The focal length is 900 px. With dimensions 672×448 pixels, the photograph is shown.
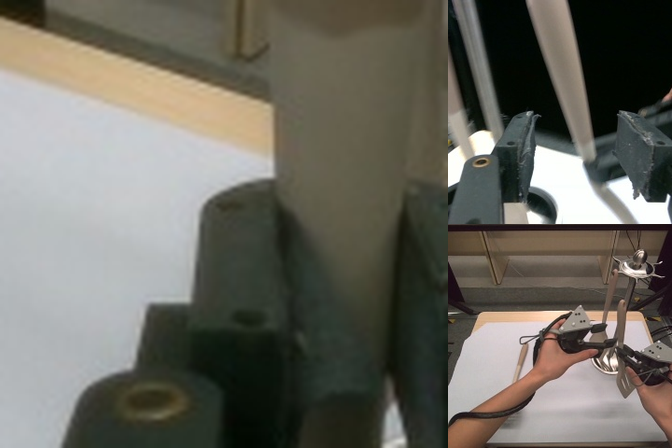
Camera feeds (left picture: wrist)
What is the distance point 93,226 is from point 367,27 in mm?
409

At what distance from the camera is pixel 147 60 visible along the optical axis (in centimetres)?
197.8

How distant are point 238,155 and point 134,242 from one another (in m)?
0.102

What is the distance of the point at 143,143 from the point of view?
1.774 ft

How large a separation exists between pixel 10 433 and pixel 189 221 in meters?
0.158

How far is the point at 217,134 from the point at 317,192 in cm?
49.0

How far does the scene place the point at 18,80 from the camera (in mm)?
589

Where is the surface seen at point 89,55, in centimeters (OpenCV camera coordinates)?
(-9.6, -12.1, 64.8)

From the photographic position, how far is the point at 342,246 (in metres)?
0.088

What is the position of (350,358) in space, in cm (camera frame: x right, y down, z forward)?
(1.3, 1.3, 9.0)

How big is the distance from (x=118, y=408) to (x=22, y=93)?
20.85 inches

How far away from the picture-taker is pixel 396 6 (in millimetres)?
73

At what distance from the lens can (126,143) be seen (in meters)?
0.540

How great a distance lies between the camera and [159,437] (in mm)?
67

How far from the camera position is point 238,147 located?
541 mm

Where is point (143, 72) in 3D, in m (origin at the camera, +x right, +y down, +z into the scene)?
(-0.056, -0.107, 0.634)

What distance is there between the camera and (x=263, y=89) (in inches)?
74.17

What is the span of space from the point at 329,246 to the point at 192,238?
15.04 inches
